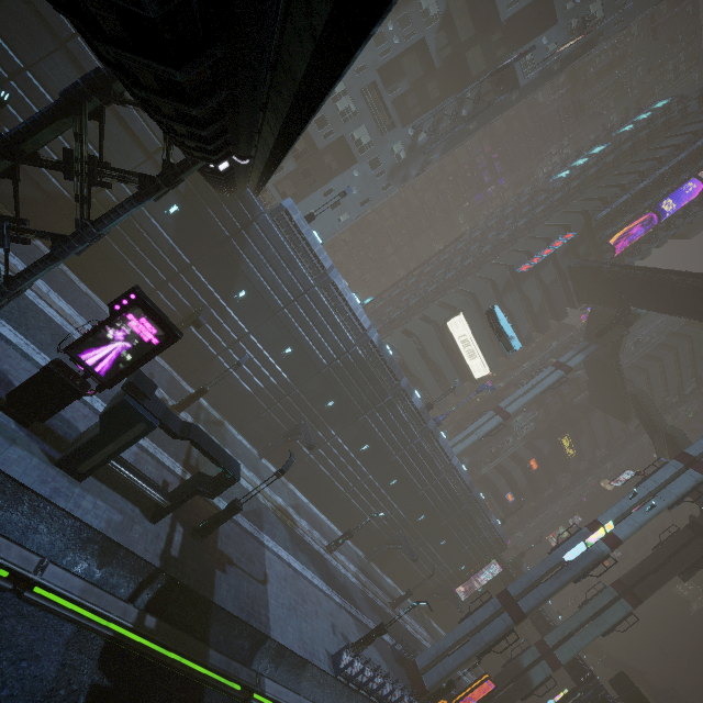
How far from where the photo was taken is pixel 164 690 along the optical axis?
11.9 meters

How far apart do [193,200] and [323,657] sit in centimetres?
2763

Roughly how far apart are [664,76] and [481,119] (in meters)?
65.6

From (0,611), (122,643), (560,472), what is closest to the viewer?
(0,611)

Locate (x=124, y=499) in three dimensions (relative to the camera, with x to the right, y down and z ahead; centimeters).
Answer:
(-907, 591, 1406)

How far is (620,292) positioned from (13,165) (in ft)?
166

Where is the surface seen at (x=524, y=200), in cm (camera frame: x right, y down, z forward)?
(2596, -2267, 5275)

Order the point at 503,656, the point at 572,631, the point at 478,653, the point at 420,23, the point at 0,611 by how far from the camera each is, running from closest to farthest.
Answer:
the point at 0,611, the point at 478,653, the point at 572,631, the point at 420,23, the point at 503,656

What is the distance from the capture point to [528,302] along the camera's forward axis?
47.4 meters

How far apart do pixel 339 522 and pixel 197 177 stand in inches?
1258

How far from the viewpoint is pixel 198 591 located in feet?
47.1

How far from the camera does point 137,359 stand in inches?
500

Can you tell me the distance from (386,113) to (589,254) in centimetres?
3210

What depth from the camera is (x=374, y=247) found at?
214 feet

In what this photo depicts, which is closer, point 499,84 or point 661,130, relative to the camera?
point 499,84

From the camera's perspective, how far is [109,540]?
12.4 metres

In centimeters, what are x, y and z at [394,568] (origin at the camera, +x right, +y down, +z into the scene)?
(490, 2451, 3972)

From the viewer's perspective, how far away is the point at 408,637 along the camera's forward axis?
1296 inches

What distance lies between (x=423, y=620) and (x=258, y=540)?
106 feet

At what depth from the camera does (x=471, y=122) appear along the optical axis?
39.4m

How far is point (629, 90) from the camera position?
2771 inches

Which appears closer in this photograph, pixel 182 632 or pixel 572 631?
pixel 182 632

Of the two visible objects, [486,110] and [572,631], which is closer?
[572,631]
